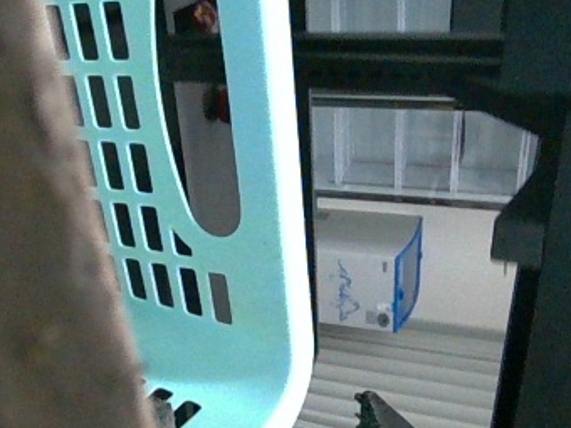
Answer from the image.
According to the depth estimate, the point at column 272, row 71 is 8.8 inches from the camera.
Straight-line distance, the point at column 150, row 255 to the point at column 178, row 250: 0.6 inches.
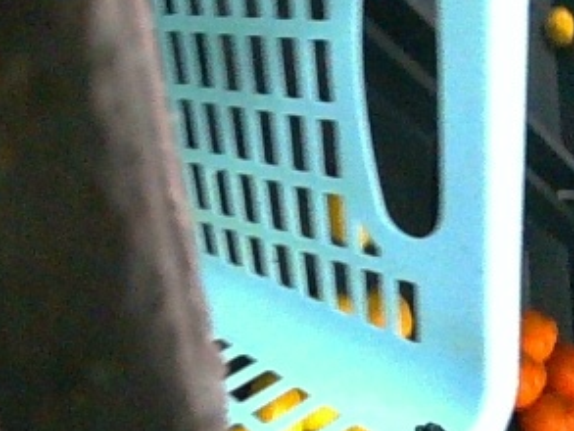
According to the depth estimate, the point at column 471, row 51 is 9.0 inches from the camera.
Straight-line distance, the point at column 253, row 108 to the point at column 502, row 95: 3.5 inches.
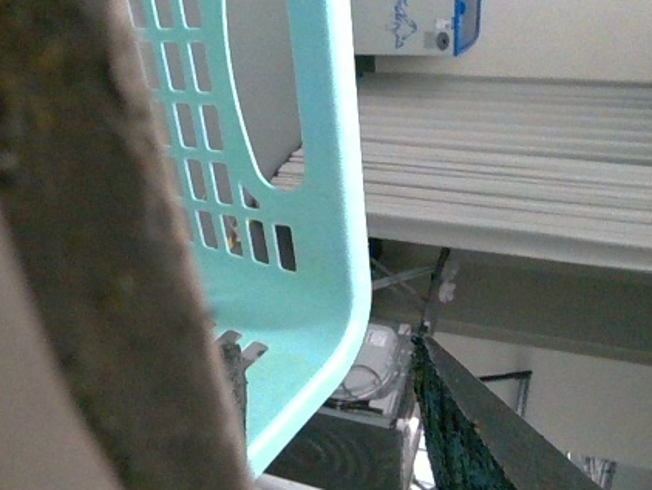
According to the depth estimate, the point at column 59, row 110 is 2.4 inches from the camera.
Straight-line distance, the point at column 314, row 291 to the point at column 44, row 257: 9.0 inches.
